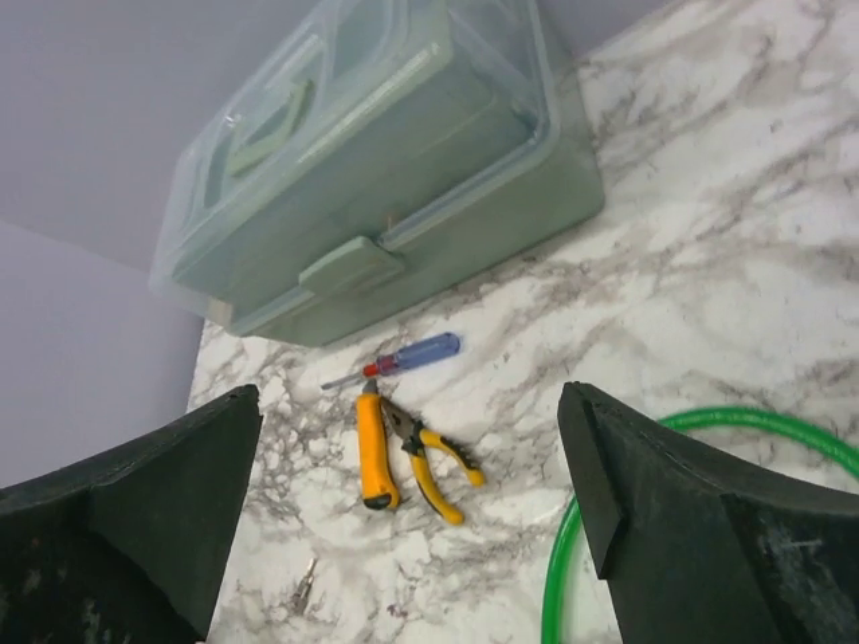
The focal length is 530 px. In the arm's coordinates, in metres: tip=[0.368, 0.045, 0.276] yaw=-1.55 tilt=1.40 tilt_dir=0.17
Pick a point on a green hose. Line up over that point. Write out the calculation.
Green hose: pixel (812, 436)
Going straight down, the gripper lands at: (708, 498)
Error right in the image: about 0.064 m
Error up in the image: about 0.026 m
Image right, in the arm's axes = (cos(yaw), sin(yaw)) = (cos(-1.55), sin(-1.55)) = (0.021, -1.000)
Image up, in the arm's axes = (-sin(yaw), cos(yaw)) = (1.000, 0.021)
Move = error right * image right + error up * image up = 0.064 * (0.021, -1.000) + 0.026 * (1.000, 0.021) = (0.027, -0.063) m
Goal = tip + move = (0.368, 0.045) + (0.027, -0.063) = (0.395, -0.018) m
Distance to move = sqrt(0.027^2 + (-0.063)^2) = 0.069 m
Already lined up (within 0.02 m)? 0.069 >= 0.02, so no
